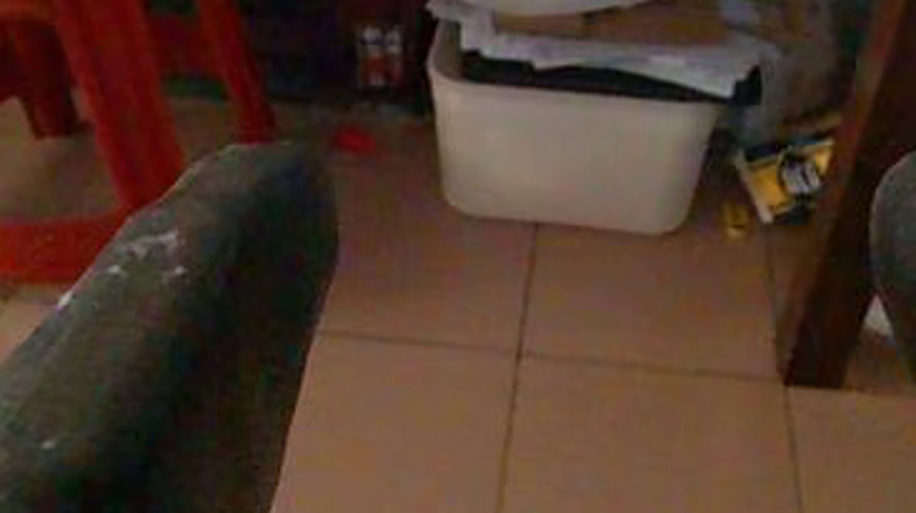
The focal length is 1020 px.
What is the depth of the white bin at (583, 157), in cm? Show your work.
True size ≈ 28.0 cm
Opposite edges: (436, 127), (696, 181)
Size in pixels = √((696 - 436)² + (181 - 127)²) = 266 px
Distance from the camera = focal length × true size / size in pixels = 1020 × 28.0 / 266 = 107.4 cm
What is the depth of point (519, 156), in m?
1.068
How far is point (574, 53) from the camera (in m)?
0.996
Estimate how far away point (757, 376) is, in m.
1.016
